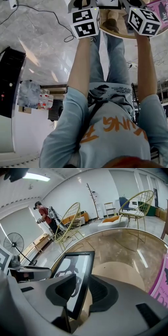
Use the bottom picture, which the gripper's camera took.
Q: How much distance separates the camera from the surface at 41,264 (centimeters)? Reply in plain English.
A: From where the picture was taken, the surface at 41,264 is about 123.2 cm away.
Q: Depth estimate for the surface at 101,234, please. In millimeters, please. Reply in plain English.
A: The surface at 101,234 has a depth from the camera of 299 mm.
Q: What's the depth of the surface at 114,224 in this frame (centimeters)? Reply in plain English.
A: The range from the camera to the surface at 114,224 is 63.5 cm.
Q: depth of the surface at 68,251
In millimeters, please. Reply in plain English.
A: From the lens, the surface at 68,251 is about 289 mm away.
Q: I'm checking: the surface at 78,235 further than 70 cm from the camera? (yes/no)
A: Yes.
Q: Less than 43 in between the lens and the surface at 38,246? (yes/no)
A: No.
